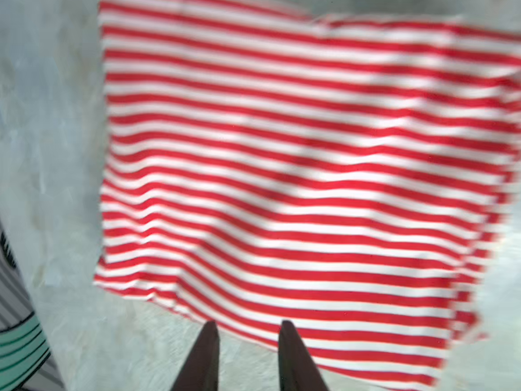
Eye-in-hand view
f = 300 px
Sideways and up-down adjustment to point the claw at the striped cloth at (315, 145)? Give it in m.
right by 0.036 / up by 0.017

How far should I advance the hand so its fingertips are level with the striped cloth? Give it in m. Just the number.
0.091

